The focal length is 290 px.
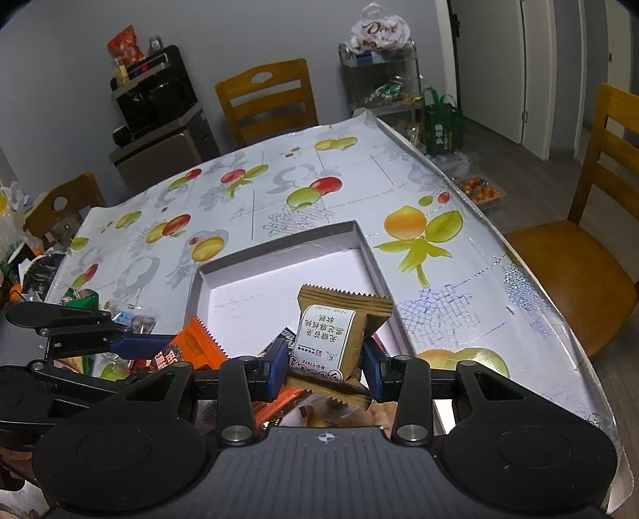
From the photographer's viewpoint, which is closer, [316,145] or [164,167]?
[316,145]

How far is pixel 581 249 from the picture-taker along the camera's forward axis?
2.085ft

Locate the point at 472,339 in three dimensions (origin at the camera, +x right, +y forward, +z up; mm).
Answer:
(126, 232, -56)

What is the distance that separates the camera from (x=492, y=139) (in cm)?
201.8

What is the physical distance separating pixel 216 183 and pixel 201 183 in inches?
1.89

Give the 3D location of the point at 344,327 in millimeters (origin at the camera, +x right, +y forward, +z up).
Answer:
(9, 141, -25)

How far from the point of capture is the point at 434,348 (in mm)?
239

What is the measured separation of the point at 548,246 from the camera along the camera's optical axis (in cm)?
68.1

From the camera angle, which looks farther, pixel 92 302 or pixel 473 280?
pixel 92 302

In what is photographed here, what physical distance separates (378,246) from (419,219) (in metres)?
0.06

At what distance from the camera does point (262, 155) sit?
614 mm

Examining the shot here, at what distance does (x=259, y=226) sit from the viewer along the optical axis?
1.379ft

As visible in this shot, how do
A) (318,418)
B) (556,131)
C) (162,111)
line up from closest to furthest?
(318,418) < (162,111) < (556,131)

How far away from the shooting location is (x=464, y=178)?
4.943 ft

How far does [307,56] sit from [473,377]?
1520 millimetres

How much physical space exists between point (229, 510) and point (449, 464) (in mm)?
38

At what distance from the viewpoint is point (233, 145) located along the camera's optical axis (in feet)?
4.71

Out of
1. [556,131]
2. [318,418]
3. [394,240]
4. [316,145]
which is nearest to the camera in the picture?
[318,418]

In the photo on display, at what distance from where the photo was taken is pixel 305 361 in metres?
0.14

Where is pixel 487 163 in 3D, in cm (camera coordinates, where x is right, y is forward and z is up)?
(112.6, 176.1, 77.7)

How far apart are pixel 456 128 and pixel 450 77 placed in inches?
12.30

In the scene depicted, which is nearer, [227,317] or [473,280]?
[473,280]

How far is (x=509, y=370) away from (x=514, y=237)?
701 millimetres
